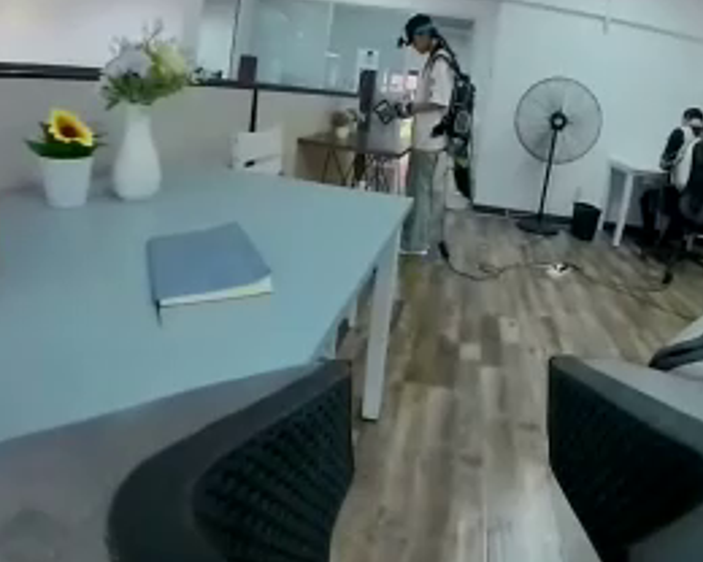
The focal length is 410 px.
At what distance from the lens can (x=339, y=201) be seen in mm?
1040

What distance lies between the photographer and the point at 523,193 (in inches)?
140.68

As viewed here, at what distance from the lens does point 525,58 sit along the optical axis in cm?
313.2

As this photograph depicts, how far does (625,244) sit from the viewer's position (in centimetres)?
317.9

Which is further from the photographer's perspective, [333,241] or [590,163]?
[590,163]

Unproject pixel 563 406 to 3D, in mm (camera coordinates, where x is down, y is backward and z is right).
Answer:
(33, -91, 49)

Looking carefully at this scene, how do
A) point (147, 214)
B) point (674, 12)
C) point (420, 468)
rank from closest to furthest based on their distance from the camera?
point (147, 214), point (420, 468), point (674, 12)

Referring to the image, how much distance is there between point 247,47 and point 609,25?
390.6cm

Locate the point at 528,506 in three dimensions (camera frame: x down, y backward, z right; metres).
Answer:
(0.663, -1.072, 0.456)

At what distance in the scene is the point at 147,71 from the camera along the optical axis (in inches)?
28.90

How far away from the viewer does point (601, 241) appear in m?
3.269

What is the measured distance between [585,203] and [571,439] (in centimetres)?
388.3

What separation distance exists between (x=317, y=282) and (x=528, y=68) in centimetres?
360.0

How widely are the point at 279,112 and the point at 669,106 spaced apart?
140.79 inches

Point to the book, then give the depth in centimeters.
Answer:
[209,268], 58.2 centimeters

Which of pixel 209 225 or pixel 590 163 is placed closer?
pixel 209 225

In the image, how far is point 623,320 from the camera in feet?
6.625

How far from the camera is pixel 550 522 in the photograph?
1.014 meters
